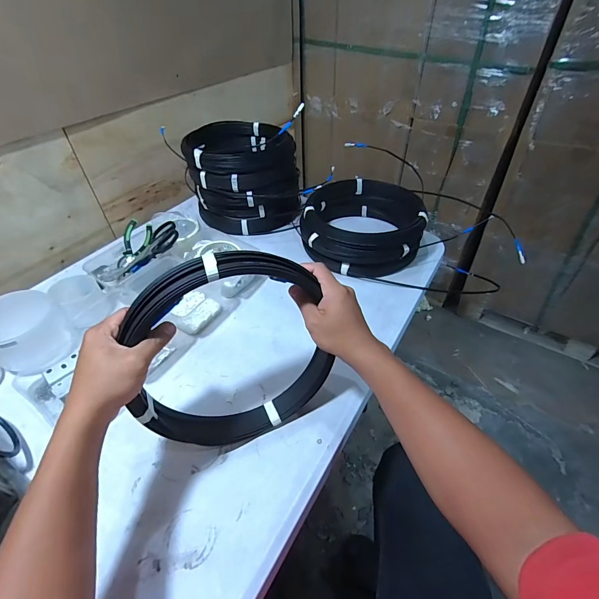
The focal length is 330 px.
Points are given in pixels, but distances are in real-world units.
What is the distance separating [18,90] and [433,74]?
45.32 inches

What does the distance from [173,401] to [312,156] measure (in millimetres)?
1352

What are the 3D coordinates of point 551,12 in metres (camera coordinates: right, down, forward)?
(0.662, -0.752, 0.863)

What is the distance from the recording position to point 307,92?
4.563 feet

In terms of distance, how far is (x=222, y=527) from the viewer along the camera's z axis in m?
0.41

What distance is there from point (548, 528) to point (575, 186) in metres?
1.12

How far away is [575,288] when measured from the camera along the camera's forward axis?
1.28 metres

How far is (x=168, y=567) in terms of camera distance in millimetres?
383

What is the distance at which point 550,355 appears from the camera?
1.37m

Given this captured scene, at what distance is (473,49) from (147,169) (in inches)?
41.84

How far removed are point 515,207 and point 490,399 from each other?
2.372ft

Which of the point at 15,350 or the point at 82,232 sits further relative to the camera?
the point at 82,232

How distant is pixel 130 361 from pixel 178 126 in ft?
3.02

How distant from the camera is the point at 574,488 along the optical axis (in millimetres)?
1000

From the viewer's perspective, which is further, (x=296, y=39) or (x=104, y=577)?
(x=296, y=39)

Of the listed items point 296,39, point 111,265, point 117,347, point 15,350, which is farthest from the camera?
point 296,39

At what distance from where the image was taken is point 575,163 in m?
1.00

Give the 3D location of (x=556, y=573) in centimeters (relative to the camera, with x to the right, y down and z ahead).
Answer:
(19.9, 21.2, 25.3)

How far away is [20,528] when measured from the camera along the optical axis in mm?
264

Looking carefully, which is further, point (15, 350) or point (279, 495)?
point (15, 350)

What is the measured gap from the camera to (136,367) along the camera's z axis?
13.17 inches

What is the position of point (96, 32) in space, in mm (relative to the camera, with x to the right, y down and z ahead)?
(-472, -620, 767)

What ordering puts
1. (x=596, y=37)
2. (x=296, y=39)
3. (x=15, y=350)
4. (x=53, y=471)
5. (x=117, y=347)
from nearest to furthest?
(x=53, y=471) → (x=117, y=347) → (x=15, y=350) → (x=596, y=37) → (x=296, y=39)
